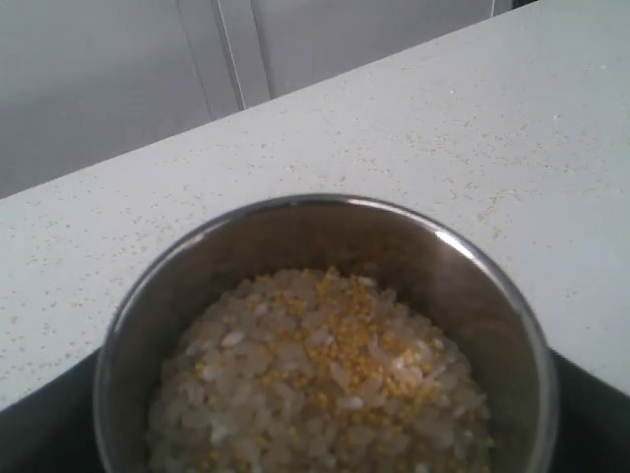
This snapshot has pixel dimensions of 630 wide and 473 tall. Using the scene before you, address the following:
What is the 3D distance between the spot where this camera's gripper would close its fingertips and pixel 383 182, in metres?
0.235

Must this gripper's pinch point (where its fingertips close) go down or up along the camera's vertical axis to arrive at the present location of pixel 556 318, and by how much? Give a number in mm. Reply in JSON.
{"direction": "down", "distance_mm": 21}

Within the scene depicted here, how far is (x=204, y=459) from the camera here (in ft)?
0.206

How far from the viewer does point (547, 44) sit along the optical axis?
0.459m

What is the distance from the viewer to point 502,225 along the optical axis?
0.298m

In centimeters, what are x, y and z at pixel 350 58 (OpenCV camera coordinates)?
(7.5, -31.3, 97.7)

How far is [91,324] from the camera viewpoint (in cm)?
28.7

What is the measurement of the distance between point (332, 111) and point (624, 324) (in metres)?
0.270

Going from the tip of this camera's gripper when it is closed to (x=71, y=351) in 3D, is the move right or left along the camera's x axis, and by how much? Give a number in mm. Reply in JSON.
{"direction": "left", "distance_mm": 138}

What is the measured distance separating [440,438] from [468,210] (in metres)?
0.259

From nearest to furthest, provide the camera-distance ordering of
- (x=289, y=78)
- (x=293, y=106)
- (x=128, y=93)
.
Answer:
1. (x=293, y=106)
2. (x=128, y=93)
3. (x=289, y=78)

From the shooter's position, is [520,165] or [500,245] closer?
[500,245]

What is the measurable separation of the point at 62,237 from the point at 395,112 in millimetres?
275

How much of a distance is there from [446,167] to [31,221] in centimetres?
31.1

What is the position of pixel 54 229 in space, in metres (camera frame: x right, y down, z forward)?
(-0.190, 0.011, 0.358)

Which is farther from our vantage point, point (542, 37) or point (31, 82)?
point (31, 82)

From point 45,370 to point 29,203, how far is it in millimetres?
170

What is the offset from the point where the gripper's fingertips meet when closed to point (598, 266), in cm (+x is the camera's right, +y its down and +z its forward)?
(15.3, -0.4, 14.7)

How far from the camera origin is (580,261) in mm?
270

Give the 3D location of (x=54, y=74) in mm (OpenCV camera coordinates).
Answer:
(-390, -211, 736)

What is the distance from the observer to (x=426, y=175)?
0.342 meters

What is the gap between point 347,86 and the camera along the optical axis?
1.489 feet

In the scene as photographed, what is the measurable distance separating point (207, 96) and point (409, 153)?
0.597 meters

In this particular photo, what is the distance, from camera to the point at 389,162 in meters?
0.360

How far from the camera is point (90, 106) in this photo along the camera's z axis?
0.787 meters

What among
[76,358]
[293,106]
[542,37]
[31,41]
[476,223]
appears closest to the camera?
[76,358]

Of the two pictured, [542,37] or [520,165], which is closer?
[520,165]
